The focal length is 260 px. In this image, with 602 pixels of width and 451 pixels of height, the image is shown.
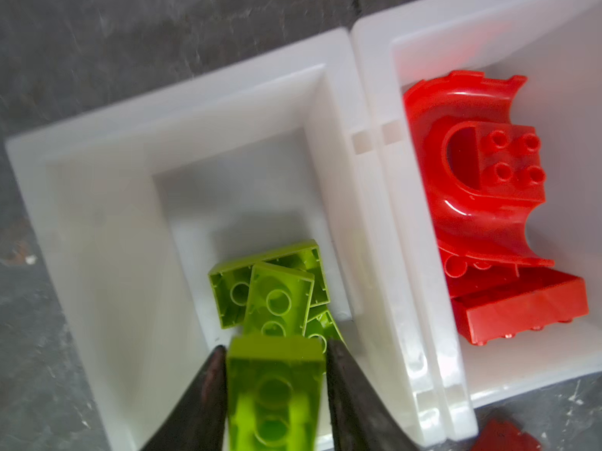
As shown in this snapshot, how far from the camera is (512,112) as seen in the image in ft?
0.50

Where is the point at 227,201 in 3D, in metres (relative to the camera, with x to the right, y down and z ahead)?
(-0.045, -0.014, 0.154)

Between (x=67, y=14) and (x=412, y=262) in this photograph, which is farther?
(x=67, y=14)

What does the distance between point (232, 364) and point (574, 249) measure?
18.0cm

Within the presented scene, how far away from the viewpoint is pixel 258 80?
78 mm

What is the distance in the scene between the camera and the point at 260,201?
0.511ft

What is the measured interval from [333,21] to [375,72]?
0.321ft

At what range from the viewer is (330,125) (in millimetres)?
87

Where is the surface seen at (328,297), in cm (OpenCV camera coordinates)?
(1.4, 3.6, 14.3)

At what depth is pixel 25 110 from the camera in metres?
0.14

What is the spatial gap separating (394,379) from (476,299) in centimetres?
7.1

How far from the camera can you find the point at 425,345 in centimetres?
9.3

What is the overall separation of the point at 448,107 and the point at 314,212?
0.283 ft

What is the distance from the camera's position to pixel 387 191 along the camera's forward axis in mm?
84

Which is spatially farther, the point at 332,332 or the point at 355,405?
the point at 332,332

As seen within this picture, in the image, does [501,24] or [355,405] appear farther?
[501,24]

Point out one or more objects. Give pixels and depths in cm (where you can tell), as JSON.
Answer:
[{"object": "green container", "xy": [102, 234]}, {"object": "blurred green lego", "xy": [275, 393], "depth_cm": 8.3}]

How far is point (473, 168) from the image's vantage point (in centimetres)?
13.1
